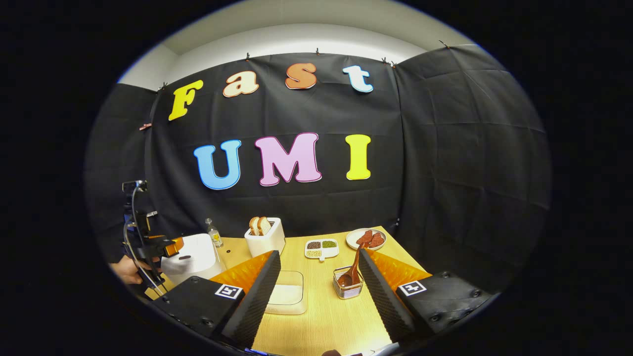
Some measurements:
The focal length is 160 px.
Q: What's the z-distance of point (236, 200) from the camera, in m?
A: It's 0.881 m away.
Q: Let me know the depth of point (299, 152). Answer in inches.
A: That's 35.3 in.
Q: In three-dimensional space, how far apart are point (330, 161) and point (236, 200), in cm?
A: Roughly 62.7 cm.
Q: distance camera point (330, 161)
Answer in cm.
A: 93.0 cm, roughly.
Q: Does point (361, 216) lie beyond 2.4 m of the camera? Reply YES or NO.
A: NO
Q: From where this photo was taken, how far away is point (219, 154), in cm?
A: Estimated at 81.7 cm.
